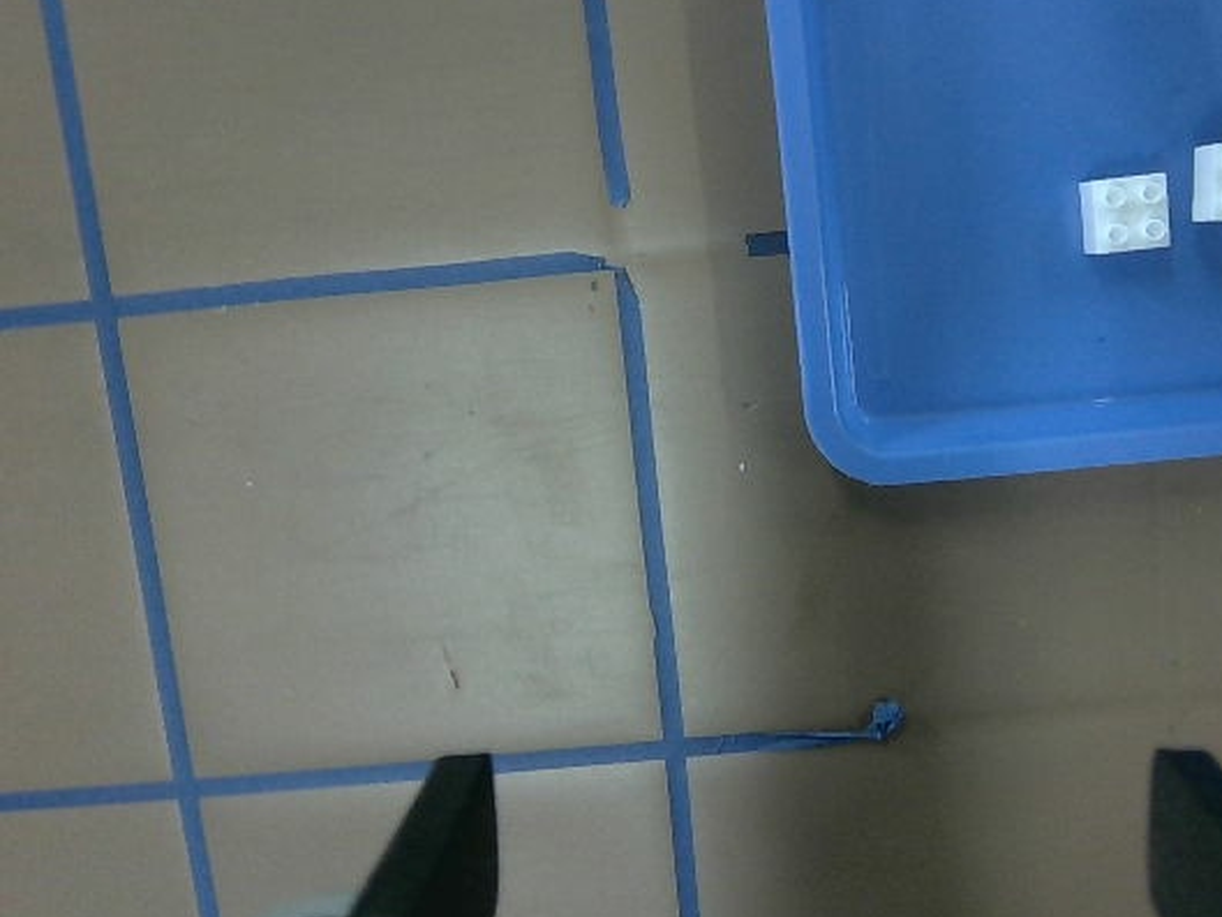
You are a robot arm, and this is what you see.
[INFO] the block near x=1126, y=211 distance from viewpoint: 0.46 m
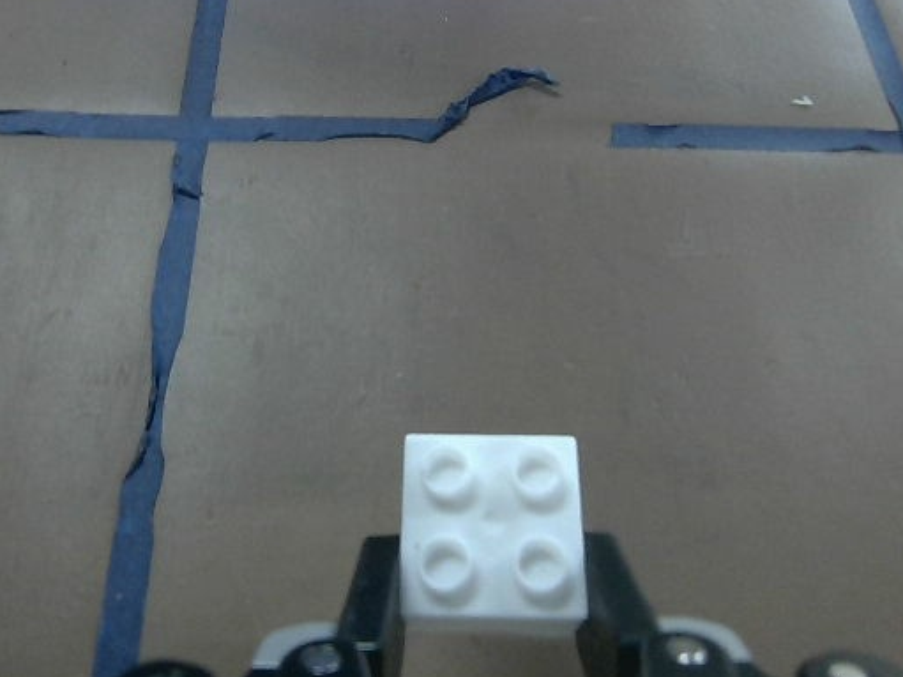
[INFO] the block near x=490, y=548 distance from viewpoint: 0.14 m
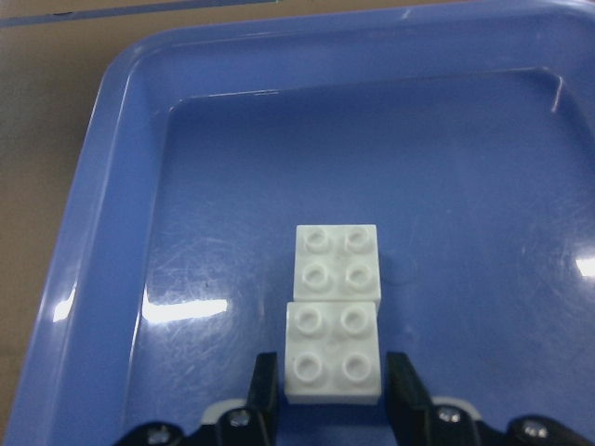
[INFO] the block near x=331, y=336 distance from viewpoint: 0.15 m
